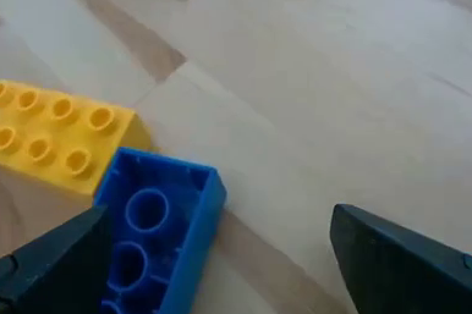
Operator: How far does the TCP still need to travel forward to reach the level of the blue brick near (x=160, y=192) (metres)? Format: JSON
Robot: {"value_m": 0.006}
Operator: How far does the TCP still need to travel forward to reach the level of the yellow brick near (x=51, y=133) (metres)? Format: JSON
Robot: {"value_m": 0.031}
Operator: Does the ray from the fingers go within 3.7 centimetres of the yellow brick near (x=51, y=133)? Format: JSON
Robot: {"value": false}
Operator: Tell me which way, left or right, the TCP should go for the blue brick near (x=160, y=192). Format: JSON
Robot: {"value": "left"}
